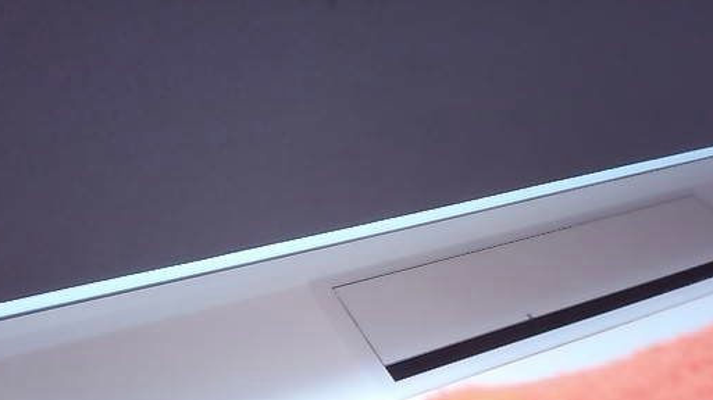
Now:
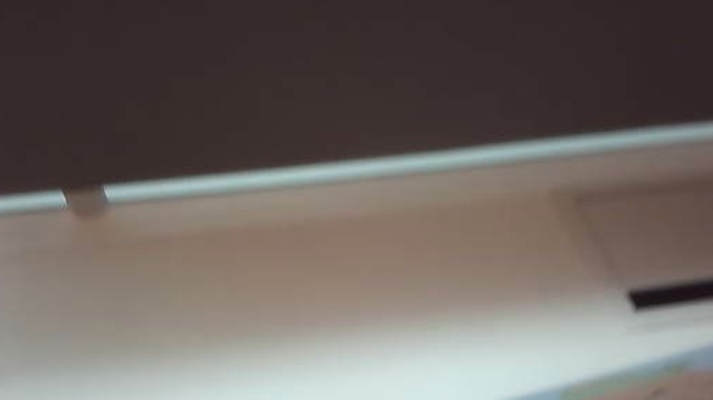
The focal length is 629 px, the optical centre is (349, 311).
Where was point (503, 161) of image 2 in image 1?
[262, 259]
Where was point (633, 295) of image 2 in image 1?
[388, 369]
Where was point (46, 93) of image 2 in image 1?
out of view
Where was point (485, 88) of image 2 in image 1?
[222, 195]
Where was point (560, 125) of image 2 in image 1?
[305, 221]
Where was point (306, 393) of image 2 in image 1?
out of view
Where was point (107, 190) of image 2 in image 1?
out of view
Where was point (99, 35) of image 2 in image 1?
out of view
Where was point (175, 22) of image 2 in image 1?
out of view
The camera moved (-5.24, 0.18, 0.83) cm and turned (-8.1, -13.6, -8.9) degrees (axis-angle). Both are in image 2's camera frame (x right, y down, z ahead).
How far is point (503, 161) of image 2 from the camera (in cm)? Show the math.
In image 1: (262, 259)
Lens distortion: small
With the camera's turn undone = (262, 259) rotated by (8.1, 13.6, 8.9) degrees = (428, 167)
Disparity in x = 428 - 503 = -75 px
Pixels from centre = 428 - 349 = 79 px
Depth = (focal length * move right - pixels from centre * move ahead) / disparity = (629 * (-5.24) - 79 * 0.83) / (-75) = (-3295.96 - 65.57) / (-75) = -3361.53 / (-75) = 44.8 cm
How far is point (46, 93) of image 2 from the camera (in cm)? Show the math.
In image 1: out of view, so can't triangulate
Estimated depth ~ 33.3 cm
